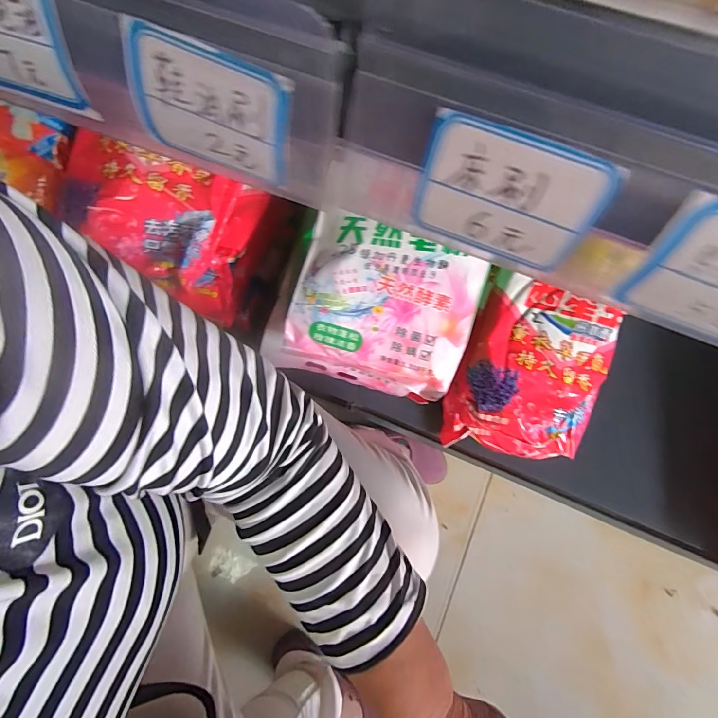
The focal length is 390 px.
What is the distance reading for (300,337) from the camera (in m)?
0.474

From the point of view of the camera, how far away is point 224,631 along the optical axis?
0.705 metres

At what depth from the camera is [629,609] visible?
663mm

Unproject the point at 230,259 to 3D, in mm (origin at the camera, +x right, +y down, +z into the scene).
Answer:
(-177, -138, 536)

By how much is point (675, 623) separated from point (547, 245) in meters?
0.870

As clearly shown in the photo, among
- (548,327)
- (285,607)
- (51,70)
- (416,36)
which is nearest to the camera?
(416,36)

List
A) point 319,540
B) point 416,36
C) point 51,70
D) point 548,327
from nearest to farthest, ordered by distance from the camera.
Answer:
point 416,36 → point 51,70 → point 319,540 → point 548,327

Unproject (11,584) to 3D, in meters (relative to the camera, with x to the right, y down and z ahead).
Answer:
(-0.117, 0.076, 0.131)

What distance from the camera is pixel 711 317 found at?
11.6 cm

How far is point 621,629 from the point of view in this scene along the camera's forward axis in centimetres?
65.1

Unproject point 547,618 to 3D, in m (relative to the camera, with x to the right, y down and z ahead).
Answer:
(0.316, 0.435, 0.652)

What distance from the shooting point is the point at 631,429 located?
622 millimetres

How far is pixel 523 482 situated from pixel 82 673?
1.847 feet

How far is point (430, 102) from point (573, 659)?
32.52 inches

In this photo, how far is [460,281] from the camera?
1.554ft

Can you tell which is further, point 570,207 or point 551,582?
point 551,582

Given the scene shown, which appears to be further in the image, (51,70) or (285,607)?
(285,607)

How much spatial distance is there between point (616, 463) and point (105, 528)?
2.224 feet

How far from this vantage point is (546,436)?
1.692 feet

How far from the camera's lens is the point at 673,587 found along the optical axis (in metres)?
0.675

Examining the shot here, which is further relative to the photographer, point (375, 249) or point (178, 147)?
point (375, 249)

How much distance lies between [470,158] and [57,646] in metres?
0.235

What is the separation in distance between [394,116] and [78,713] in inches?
10.71
